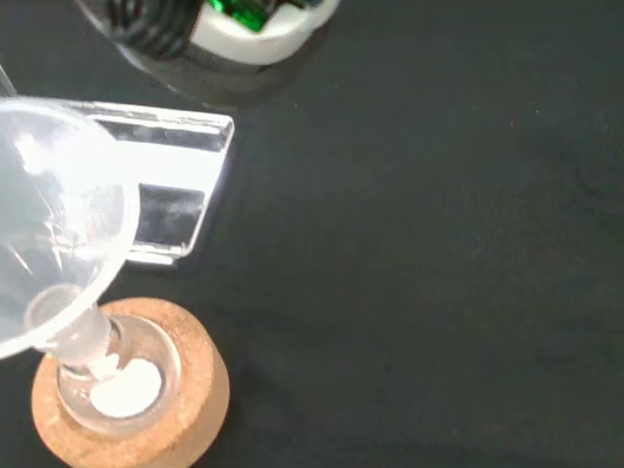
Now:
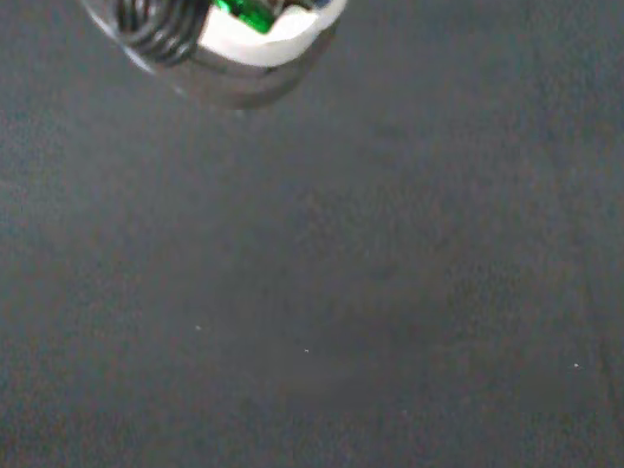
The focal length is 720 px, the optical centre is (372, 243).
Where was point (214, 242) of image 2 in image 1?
[466, 233]
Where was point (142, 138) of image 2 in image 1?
[416, 151]
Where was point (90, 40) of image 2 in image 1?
[378, 73]
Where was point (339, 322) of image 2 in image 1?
[553, 303]
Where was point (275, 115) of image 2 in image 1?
[514, 156]
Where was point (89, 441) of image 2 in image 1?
[378, 341]
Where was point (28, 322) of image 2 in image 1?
[335, 257]
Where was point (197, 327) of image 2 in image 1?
[453, 286]
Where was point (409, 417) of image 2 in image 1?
[598, 372]
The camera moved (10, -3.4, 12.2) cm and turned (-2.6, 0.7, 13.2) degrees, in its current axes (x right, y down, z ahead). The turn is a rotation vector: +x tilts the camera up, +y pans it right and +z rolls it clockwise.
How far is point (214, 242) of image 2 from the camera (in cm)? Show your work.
In image 1: (466, 233)
Lens distortion: small
Corrected for the turn = (466, 233) rotated by (2.6, -0.7, -13.2) degrees = (449, 180)
Parallax in x = 449 - 214 = 235 px
Pixels from centre = 449 - 372 = 77 px
Depth = (focal length * move right - pixels from centre * move ahead) / parallax = (720 * 10 - 77 * 12.2) / 235 = (7200 - 939.4) / 235 = 6260.6 / 235 = 26.6 cm
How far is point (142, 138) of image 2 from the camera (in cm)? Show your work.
In image 1: (416, 151)
Lens distortion: small
Corrected for the turn = (416, 151) rotated by (2.6, -0.7, -13.2) degrees = (381, 111)
Parallax in x = 381 - 142 = 239 px
Pixels from centre = 381 - 372 = 9 px
Depth = (focal length * move right - pixels from centre * move ahead) / parallax = (720 * 10 - 9 * 12.2) / 239 = (7200 - 109.8) / 239 = 7090.2 / 239 = 29.7 cm
